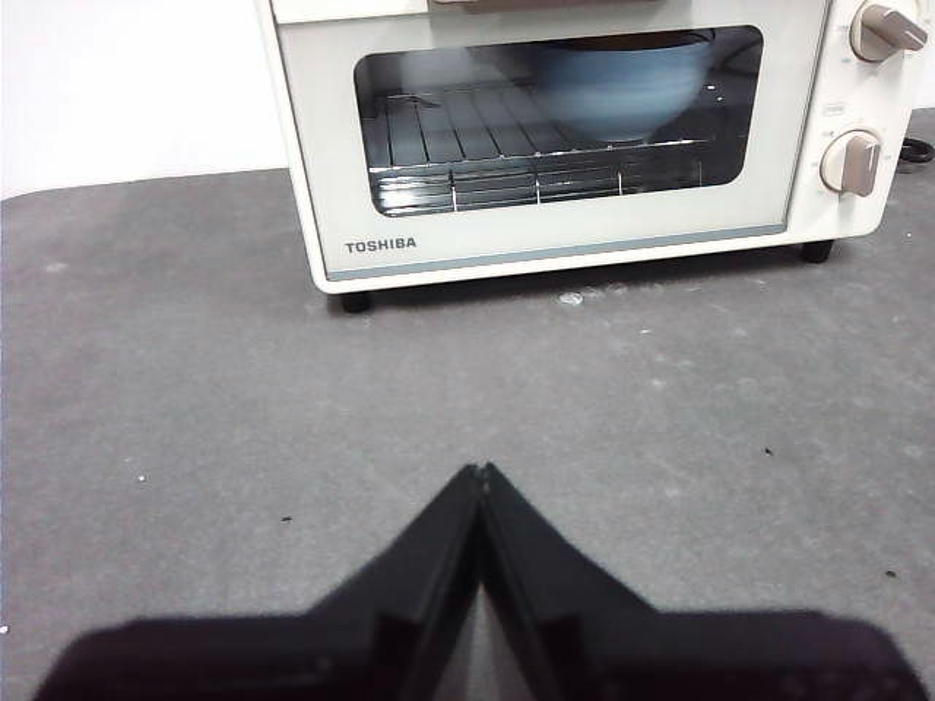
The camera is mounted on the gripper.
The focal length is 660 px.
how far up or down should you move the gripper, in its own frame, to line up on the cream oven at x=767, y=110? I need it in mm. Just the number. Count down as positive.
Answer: -67
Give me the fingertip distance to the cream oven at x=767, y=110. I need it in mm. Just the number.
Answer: 340
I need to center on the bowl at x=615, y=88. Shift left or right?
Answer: right
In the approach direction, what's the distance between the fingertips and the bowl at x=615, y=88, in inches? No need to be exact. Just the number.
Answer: 11
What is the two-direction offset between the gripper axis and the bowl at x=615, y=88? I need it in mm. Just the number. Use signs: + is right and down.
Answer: (73, -78)
